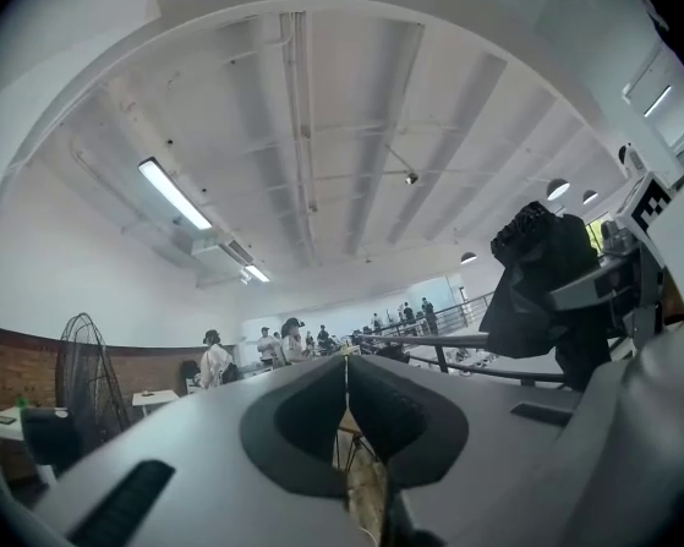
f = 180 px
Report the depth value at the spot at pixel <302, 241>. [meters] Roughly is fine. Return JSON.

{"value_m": 3.94}

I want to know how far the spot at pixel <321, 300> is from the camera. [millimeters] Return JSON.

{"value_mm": 5091}

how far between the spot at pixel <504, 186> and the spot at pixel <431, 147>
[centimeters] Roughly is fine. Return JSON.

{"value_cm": 282}

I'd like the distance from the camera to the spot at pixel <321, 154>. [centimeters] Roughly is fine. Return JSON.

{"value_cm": 209}

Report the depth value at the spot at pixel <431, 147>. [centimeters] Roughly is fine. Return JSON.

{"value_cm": 241}

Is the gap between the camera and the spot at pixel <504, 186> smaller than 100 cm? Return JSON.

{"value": false}

